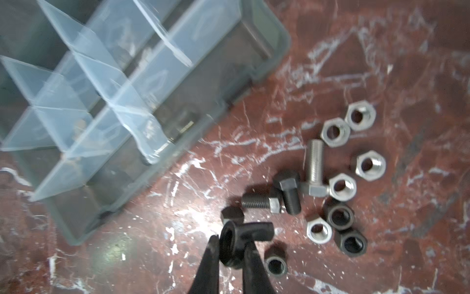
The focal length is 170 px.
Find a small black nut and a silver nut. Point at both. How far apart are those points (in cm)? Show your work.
Small black nut: at (350, 240), depth ≈ 16.5 cm
Silver nut: at (335, 134), depth ≈ 16.7 cm
Gap in the image plane ≈ 10.0 cm
Depth gap = 16.7 − 16.5 = 0.2 cm
Total distance = √(gap in the image plane² + depth gap²) = √(10.0² + 0.2²) = 10.0 cm
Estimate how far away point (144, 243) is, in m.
0.226
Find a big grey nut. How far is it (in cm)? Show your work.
Location: (369, 164)
Edges: (359, 155), (381, 176)
Size in the image = √((381 − 359)² + (176 − 155)²) = 30 px
True size ≈ 2.6 cm
Depth = focal length × true size / size in the image = 170 × 2.6 / 30 = 14.7 cm
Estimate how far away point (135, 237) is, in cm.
22.8
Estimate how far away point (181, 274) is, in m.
0.218
